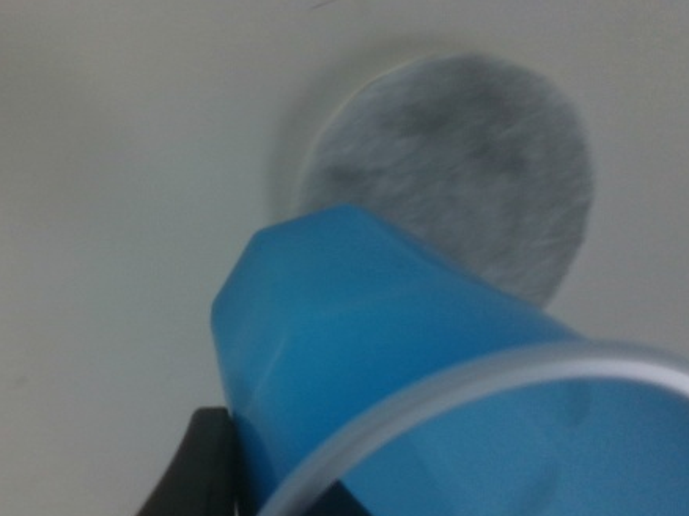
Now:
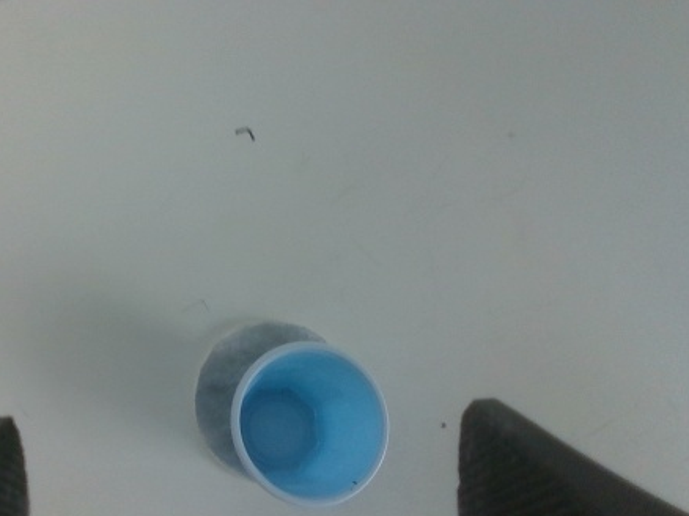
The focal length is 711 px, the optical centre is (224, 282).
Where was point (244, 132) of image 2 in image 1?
out of view
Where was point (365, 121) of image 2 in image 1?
out of view
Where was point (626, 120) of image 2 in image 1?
out of view
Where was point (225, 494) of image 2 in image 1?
hidden
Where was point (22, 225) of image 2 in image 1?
out of view
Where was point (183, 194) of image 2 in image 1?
out of view
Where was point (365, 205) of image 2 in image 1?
out of view
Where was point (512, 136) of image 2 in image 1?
out of view
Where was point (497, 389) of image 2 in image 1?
out of view
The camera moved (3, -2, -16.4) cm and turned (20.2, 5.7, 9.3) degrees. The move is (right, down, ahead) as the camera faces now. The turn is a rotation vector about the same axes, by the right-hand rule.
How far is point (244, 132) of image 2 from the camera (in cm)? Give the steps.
In image 1: out of view, so can't triangulate
Depth ≈ 45.0 cm
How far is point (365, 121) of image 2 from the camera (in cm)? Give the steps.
In image 1: out of view, so can't triangulate
Depth ≈ 46.4 cm
